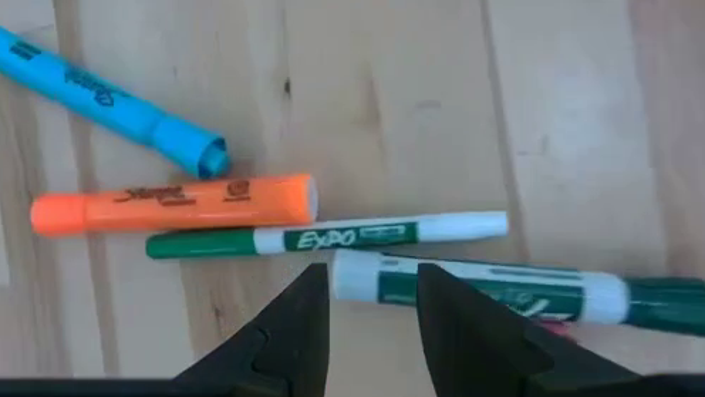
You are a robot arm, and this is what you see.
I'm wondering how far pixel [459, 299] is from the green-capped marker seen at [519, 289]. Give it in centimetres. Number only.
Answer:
7.3
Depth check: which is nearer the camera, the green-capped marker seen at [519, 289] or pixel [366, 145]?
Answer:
green-capped marker seen at [519, 289]
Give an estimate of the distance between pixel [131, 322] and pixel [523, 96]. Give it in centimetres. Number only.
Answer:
17.8
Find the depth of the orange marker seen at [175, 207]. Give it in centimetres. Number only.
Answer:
16.9
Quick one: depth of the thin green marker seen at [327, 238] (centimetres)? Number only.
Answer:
16.6
